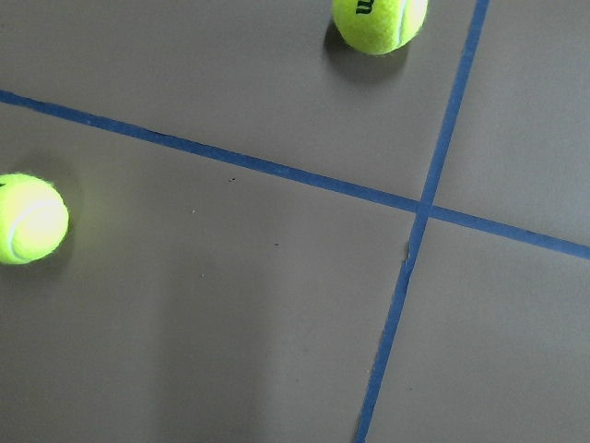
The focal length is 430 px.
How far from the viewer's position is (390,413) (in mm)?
353

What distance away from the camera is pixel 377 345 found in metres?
0.35

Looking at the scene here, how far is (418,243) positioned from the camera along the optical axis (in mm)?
349

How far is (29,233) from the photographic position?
0.31 meters

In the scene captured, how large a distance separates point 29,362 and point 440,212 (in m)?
0.37

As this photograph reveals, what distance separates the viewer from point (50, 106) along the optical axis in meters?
0.36

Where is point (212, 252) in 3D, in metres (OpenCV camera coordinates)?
(-0.070, 0.027, 0.355)

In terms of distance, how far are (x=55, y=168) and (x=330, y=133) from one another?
23.2 centimetres

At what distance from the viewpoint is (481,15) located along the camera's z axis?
1.126 ft

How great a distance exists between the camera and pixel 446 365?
0.35m

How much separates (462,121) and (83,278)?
1.114 ft

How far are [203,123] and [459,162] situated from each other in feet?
0.70

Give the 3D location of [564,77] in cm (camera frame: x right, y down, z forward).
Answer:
(21.6, -11.5, 34.2)

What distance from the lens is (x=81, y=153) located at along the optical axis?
1.170ft

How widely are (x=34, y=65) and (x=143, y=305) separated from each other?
0.725 feet

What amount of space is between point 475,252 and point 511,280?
0.04 metres

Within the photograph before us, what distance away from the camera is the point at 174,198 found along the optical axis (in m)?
0.35

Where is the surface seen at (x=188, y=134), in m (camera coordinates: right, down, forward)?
(-0.089, -0.071, 0.353)
